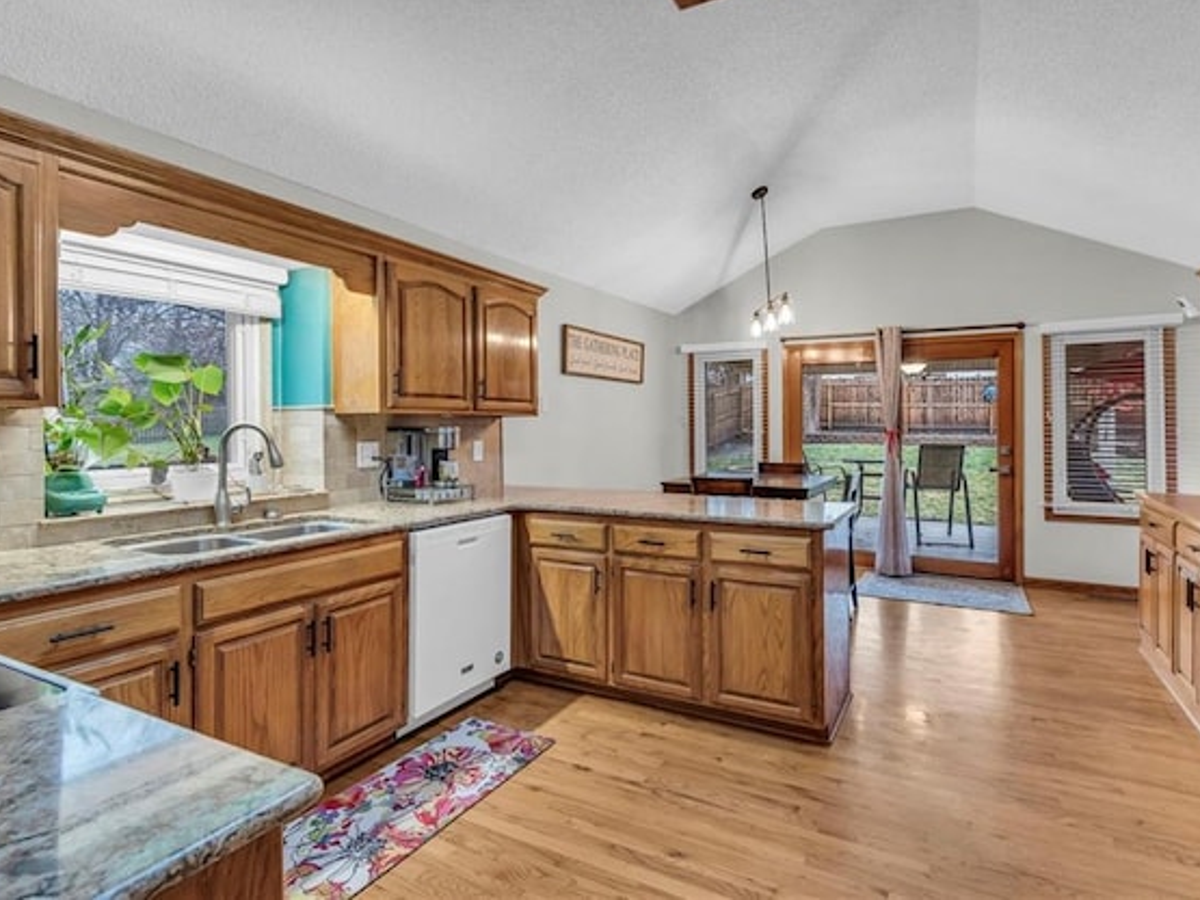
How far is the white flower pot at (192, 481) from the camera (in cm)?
258.4
